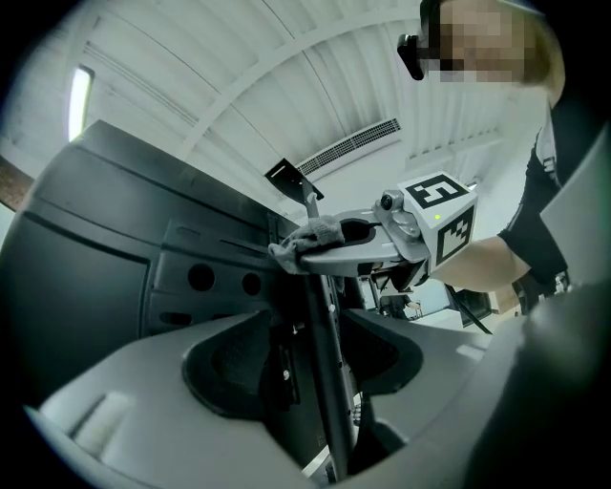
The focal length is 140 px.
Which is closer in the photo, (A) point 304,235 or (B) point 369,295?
(A) point 304,235

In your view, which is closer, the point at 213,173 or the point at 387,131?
the point at 387,131

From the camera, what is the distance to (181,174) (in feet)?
0.79

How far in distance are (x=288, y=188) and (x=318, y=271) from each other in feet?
1.58

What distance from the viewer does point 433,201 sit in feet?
0.35

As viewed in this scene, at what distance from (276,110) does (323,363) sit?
1.63 meters

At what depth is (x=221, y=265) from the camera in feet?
0.53

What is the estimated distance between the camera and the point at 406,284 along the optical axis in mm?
137

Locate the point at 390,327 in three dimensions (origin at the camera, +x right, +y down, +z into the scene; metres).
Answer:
(0.039, 0.039, 0.054)

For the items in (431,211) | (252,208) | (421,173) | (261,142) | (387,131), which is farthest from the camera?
(421,173)

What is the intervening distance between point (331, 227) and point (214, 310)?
15.0 cm

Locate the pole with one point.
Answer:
[323, 382]

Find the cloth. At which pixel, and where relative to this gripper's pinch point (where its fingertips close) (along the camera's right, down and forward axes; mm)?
[310, 234], offset (-2, -60, 28)

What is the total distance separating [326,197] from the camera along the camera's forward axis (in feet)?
5.98

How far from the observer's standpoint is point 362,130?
3.635ft

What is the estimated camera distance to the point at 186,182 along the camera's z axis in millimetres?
242

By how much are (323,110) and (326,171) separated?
0.62 meters

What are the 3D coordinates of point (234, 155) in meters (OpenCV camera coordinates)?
(-0.770, -0.940, 1.347)

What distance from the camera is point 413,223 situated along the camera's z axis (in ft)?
0.41
